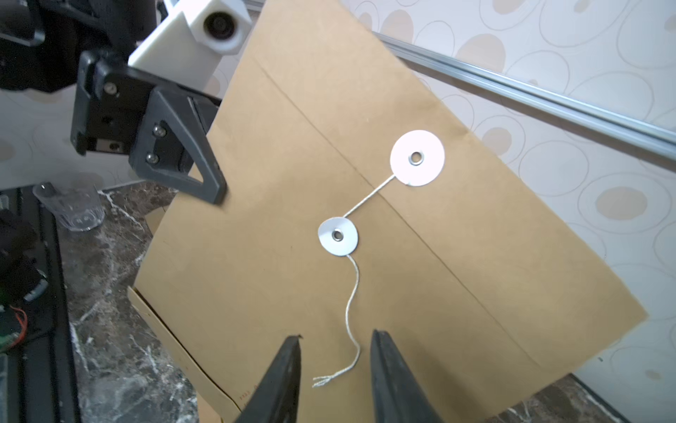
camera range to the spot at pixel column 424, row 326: 13.4cm
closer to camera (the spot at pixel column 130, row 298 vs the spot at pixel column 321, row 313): the spot at pixel column 321, row 313
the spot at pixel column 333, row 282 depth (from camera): 15.2cm
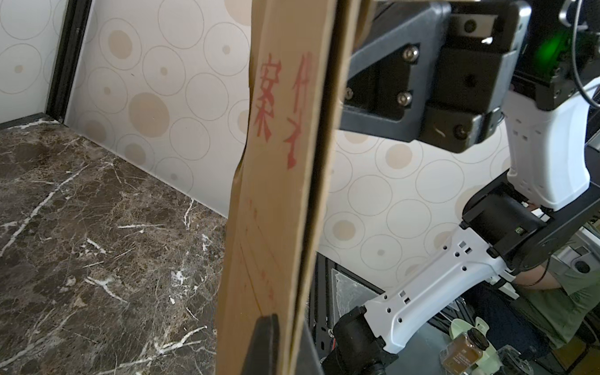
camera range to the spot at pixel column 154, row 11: 60.5cm
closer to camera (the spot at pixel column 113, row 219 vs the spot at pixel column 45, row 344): the spot at pixel column 45, row 344
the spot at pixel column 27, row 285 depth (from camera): 38.6cm
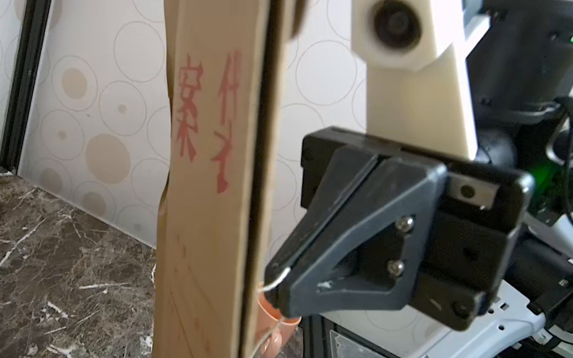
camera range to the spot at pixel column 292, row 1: 6.2cm
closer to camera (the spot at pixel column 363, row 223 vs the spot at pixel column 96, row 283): the spot at pixel column 363, row 223
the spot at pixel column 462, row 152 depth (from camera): 18.1cm
